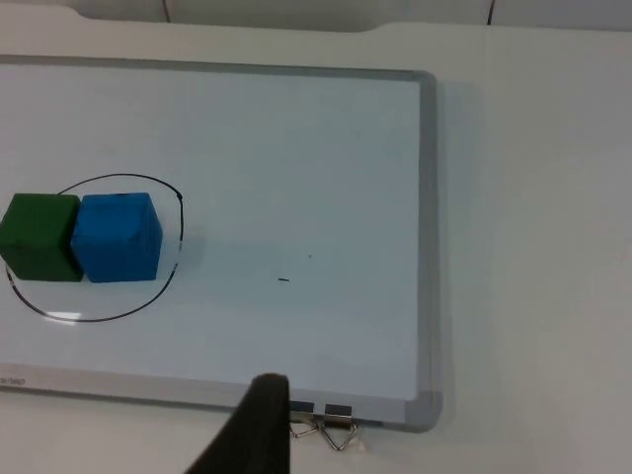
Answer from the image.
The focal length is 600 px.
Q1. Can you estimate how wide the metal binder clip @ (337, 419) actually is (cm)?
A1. roughly 2.3 centimetres

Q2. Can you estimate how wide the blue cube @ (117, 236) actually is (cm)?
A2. roughly 7.0 centimetres

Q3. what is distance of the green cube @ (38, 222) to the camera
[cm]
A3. 44.8 centimetres, roughly.

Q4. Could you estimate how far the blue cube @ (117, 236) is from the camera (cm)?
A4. 43.2 centimetres or so.

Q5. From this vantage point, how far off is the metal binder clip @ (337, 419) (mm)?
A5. About 392 millimetres.

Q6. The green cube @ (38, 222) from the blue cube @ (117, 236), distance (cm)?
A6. The distance is about 6.6 centimetres.

